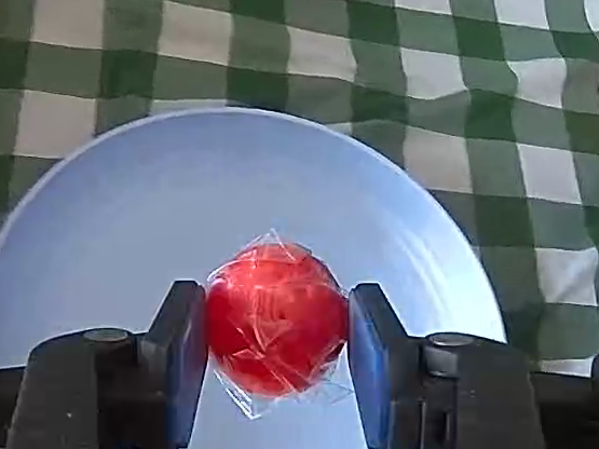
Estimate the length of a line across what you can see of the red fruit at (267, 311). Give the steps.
True size ≈ 2.6 cm
Edges: (230, 261), (318, 378)
Size in pixels = sqrt((318 - 230)^2 + (378 - 261)^2) = 146 px
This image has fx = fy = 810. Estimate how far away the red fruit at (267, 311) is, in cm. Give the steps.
Distance from the camera = focal length * true size / size in pixels = 810 * 2.6 / 146 = 14.4 cm
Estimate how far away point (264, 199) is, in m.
0.328
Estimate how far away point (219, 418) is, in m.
0.279
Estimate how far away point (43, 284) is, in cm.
28.0
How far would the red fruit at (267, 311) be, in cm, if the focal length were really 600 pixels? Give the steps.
Distance from the camera = focal length * true size / size in pixels = 600 * 2.6 / 146 = 10.7 cm
